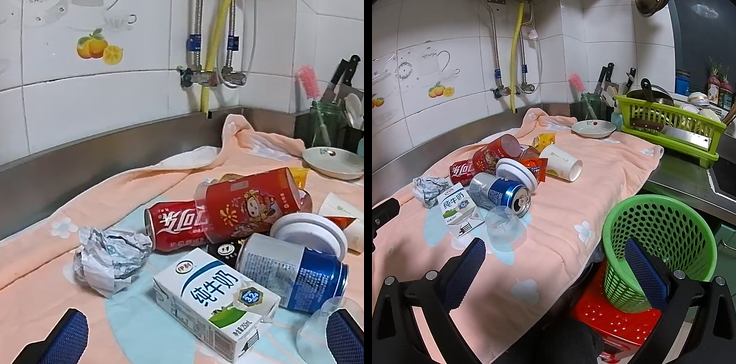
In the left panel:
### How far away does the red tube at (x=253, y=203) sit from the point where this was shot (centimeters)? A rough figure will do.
34 centimeters

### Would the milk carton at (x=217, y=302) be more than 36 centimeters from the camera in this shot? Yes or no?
no

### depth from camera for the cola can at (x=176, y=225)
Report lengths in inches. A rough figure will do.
14 inches

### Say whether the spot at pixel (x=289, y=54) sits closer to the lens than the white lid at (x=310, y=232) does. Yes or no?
no

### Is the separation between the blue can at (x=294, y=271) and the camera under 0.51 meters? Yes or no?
yes

